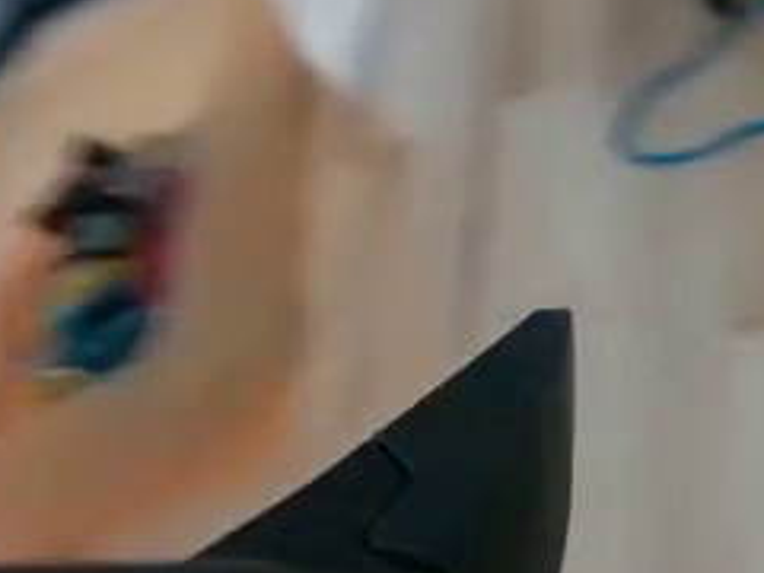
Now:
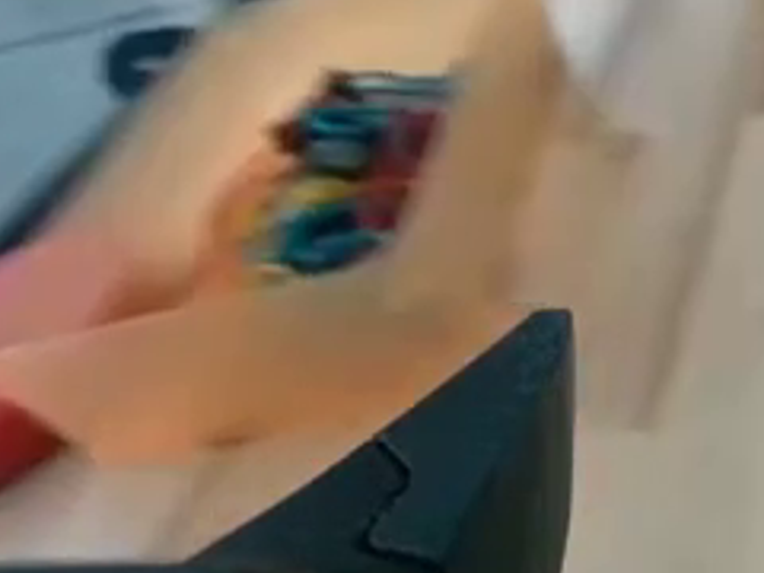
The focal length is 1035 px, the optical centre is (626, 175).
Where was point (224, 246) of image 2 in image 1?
[6, 358]
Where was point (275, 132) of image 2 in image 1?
[31, 218]
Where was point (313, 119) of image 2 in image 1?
[68, 195]
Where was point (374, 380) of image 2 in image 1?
[182, 467]
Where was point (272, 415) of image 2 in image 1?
[88, 527]
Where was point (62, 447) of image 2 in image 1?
out of view
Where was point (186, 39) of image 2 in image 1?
out of view
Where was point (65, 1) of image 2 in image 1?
out of view
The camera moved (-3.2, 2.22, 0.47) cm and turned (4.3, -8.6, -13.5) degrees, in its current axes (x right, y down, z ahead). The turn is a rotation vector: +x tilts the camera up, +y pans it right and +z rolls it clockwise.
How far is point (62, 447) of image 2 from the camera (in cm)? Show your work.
Same point in image 1: out of view, so can't triangulate
Estimated depth ≈ 40.8 cm
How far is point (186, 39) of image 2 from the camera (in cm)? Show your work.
Same point in image 1: out of view, so can't triangulate
Estimated depth ≈ 67.7 cm
